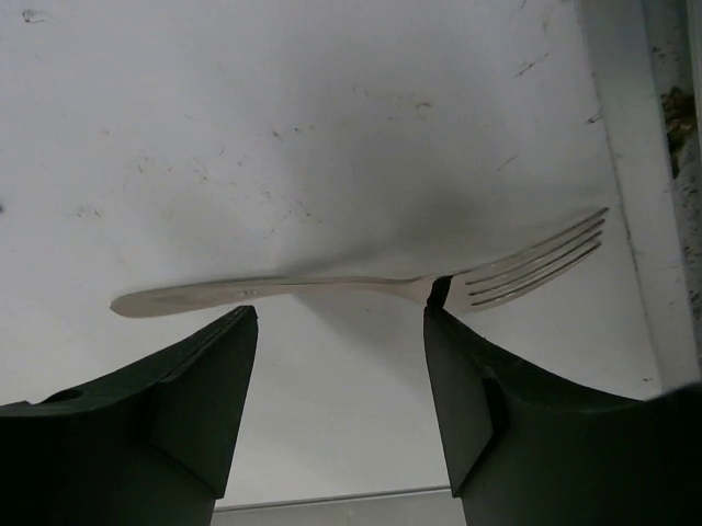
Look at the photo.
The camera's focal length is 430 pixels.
Out of the surface at (494, 196) and the surface at (406, 23), closest to the camera is the surface at (406, 23).
The surface at (462, 79) is at a depth of 108 mm.
The surface at (527, 16) lies at roughly 97 mm from the camera.
The estimated depth of the surface at (514, 338) from the camera is 180 mm.
Checking the surface at (507, 201) against the surface at (25, 329), the farther from the camera turns out to be the surface at (25, 329).
The Euclidean distance from the surface at (494, 196) to the surface at (514, 338) measures 75 mm.
